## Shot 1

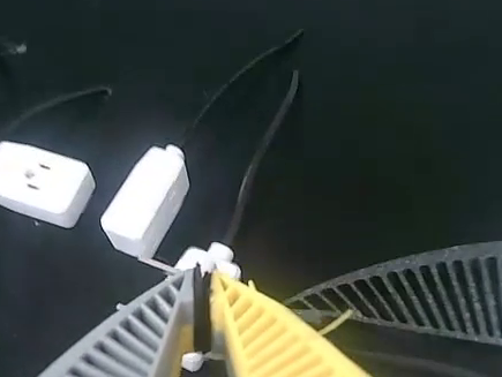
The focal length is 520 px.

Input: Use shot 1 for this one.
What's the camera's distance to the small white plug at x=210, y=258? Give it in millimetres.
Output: 240 mm
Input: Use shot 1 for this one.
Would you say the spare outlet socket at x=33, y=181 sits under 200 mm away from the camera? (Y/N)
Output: N
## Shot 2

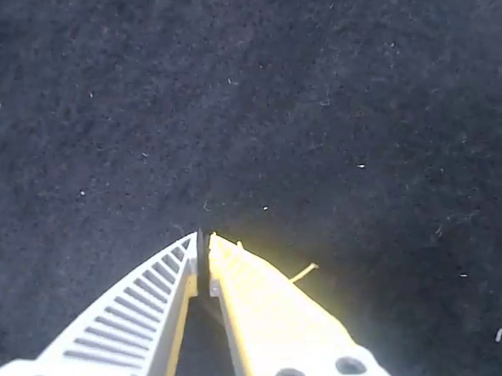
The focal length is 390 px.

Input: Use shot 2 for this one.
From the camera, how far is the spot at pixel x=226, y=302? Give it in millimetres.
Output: 95 mm
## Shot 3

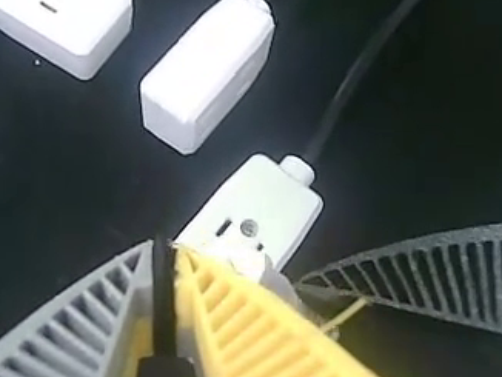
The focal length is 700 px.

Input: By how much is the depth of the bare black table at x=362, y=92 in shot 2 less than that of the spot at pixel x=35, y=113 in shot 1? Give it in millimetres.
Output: 177 mm
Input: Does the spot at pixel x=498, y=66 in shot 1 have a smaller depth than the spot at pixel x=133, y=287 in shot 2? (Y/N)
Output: N
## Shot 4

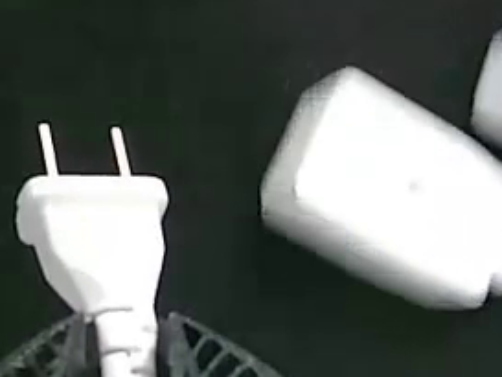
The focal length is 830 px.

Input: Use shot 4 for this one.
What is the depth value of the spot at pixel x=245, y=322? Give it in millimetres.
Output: 177 mm
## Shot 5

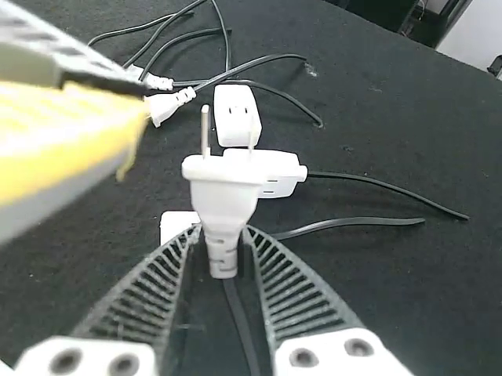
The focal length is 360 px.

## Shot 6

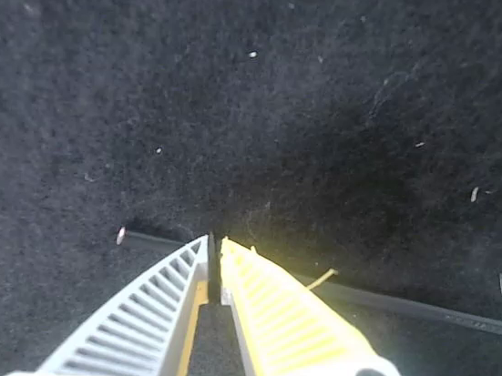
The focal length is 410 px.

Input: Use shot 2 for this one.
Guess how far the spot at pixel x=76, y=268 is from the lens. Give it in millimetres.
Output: 117 mm
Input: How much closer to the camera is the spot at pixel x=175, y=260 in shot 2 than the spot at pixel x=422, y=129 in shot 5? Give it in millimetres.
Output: 198 mm
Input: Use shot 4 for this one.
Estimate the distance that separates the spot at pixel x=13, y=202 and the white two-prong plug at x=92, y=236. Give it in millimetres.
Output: 47 mm
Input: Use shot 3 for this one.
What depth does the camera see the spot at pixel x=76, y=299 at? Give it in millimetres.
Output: 105 mm
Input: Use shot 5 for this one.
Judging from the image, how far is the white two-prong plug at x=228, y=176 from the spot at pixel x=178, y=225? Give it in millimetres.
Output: 103 mm
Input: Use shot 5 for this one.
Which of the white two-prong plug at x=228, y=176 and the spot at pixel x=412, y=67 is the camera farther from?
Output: the spot at pixel x=412, y=67
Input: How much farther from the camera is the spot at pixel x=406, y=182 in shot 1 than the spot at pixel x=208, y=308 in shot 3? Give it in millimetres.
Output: 181 mm
